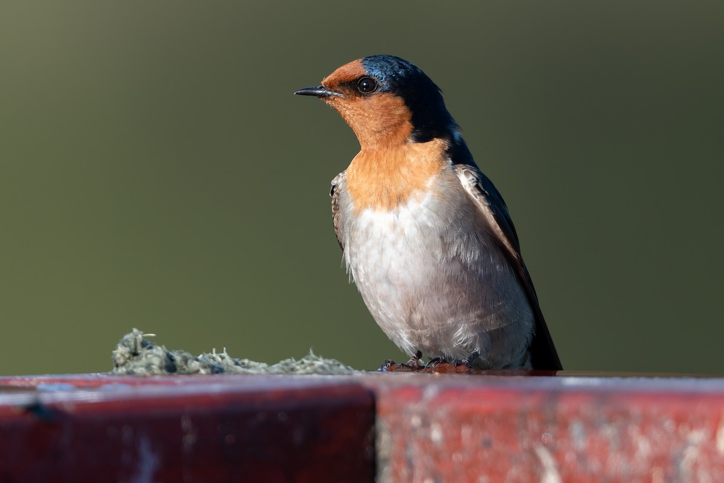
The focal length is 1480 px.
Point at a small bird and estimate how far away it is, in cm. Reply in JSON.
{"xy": [428, 227], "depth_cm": 46.4}
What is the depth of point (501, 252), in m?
0.491
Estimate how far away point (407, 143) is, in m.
0.492
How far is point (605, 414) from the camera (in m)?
0.264
